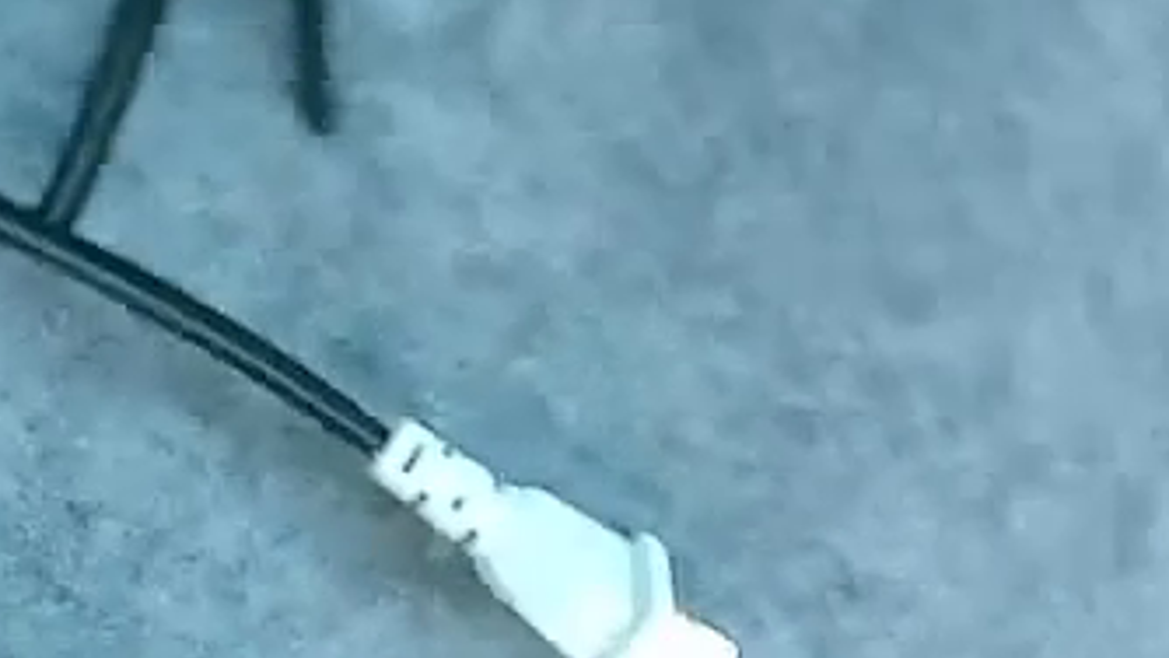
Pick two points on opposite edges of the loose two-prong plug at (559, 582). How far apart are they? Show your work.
Actual span ≈ 1.5 cm
Opposite edges: (523, 618), (613, 530)
Span in the image = √((613 - 523)² + (618 - 530)²) = 126 px
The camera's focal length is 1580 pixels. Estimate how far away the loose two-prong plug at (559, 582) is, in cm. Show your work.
Distance = focal length × actual span / span in the image = 1580 × 1.5 / 126 = 18.8 cm
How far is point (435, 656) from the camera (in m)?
0.207
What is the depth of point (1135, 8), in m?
0.176
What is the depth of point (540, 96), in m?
0.179
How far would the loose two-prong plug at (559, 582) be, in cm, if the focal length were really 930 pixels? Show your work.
Distance = focal length × actual span / span in the image = 930 × 1.5 / 126 = 11.1 cm
